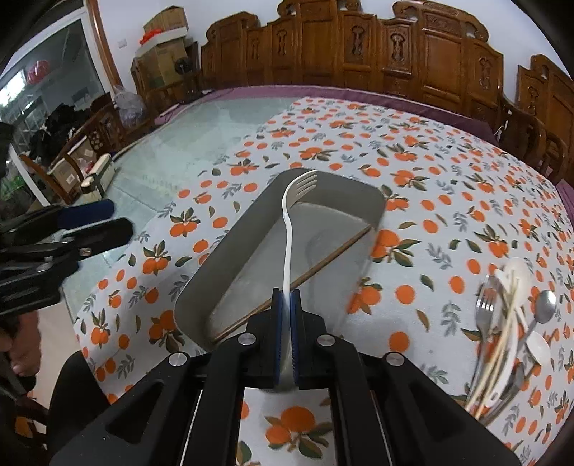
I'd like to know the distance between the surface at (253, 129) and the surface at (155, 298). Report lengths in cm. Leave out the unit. 42.3
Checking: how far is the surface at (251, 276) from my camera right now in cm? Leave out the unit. 22.9
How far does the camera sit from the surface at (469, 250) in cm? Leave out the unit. 20.2
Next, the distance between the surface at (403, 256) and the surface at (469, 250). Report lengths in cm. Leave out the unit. 10.0
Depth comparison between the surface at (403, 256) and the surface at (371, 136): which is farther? surface at (371, 136)
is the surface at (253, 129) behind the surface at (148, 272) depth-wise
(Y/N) Y
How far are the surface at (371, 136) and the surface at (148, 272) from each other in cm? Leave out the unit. 44.8
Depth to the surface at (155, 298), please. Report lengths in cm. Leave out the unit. 22.9
